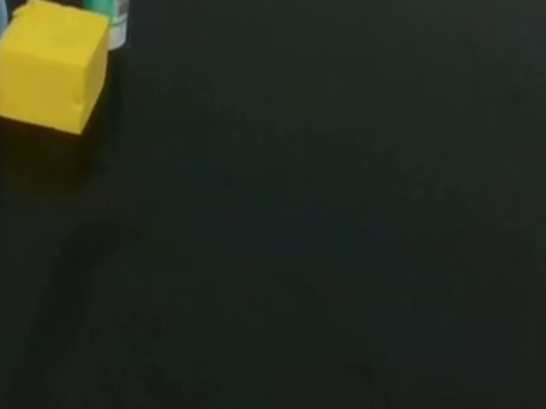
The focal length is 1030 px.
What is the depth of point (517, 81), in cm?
41.3
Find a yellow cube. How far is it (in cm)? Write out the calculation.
Location: (52, 52)
Opposite edges: (36, 125), (65, 6)
Size in pixels = √((65 - 36)² + (125 - 6)²) = 122 px
True size ≈ 4.1 cm
Distance from the camera = focal length · true size / size in pixels = 1030 · 4.1 / 122 = 34.6 cm
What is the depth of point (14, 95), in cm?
34.3
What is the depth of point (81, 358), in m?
0.29
